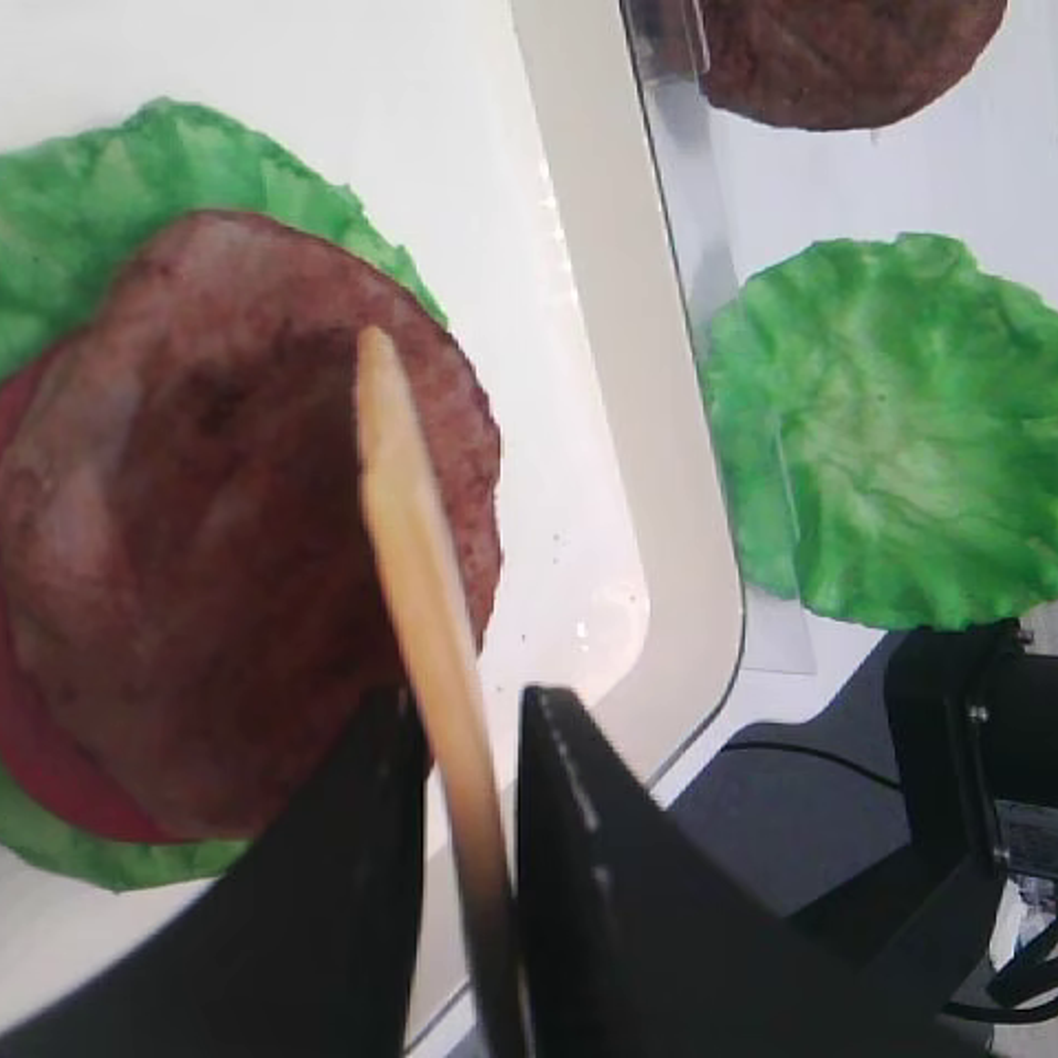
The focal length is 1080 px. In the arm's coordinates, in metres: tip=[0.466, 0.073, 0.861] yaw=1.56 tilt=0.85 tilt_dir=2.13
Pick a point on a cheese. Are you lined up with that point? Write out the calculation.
Cheese: pixel (424, 640)
Spot straight below the gripper: (272, 694)
Gap right in the image ~ -0.014 m (as if seen from straight overhead; perspective puts the point's pixel right of the landing spot)
Gap up in the image ~ 0.012 m
Image right, in the arm's axes = (cos(yaw), sin(yaw)) = (cos(1.56), sin(1.56)) = (0.011, 1.000)
Image up, in the arm's axes = (-sin(yaw), cos(yaw)) = (-1.000, 0.011)
Move = gap right * image right + gap up * image up = -0.014 * (0.011, 1.000) + 0.012 * (-1.000, 0.011) = (-0.012, -0.014) m
Target = tip + move = (0.466, 0.073) + (-0.012, -0.014) = (0.454, 0.059) m
Length of the move = sqrt((-0.012)**2 + (-0.014)**2) = 0.018 m
Lined up (within 0.02 m)? 0.018 < 0.02, so yes
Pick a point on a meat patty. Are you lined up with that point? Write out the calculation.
Meat patty: pixel (234, 598)
Spot straight below the gripper: (272, 694)
Gap right in the image ~ -0.006 m
Gap up in the image ~ 0.014 m
Image right, in the arm's axes = (cos(yaw), sin(yaw)) = (cos(1.56), sin(1.56)) = (0.011, 1.000)
Image up, in the arm's axes = (-sin(yaw), cos(yaw)) = (-1.000, 0.011)
Move = gap right * image right + gap up * image up = -0.006 * (0.011, 1.000) + 0.014 * (-1.000, 0.011) = (-0.014, -0.006) m
Target = tip + move = (0.466, 0.073) + (-0.014, -0.006) = (0.452, 0.067) m
Length of the move = sqrt((-0.014)**2 + (-0.006)**2) = 0.015 m
Lined up (within 0.02 m)? 0.015 < 0.02, so yes
